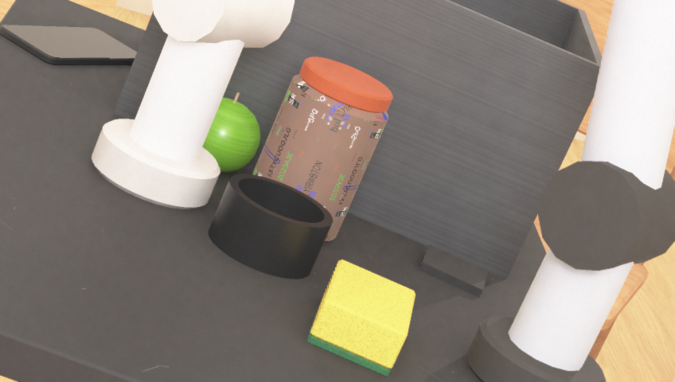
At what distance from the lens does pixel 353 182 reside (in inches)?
58.13

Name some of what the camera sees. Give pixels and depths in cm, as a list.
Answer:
- jar (325, 134): 144.5 cm

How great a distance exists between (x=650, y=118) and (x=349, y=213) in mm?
396

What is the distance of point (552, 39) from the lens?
1846 millimetres

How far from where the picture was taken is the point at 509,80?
1.57 m

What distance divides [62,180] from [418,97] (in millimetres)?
360

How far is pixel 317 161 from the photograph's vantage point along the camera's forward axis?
1.45m

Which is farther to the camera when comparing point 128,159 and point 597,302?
point 128,159

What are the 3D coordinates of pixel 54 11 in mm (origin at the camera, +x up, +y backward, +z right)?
(193, -1847, -304)

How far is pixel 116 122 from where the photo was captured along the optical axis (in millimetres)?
1462

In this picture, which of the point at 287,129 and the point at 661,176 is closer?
the point at 661,176

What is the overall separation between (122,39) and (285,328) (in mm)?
654

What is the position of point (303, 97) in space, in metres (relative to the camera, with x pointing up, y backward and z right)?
(0.079, -1.449, -0.029)

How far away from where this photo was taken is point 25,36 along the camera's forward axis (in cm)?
168.9

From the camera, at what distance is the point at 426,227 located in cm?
161.0

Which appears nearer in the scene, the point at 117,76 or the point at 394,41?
the point at 394,41

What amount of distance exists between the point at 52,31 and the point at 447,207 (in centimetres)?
45.1

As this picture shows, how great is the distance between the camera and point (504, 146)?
158.4 cm
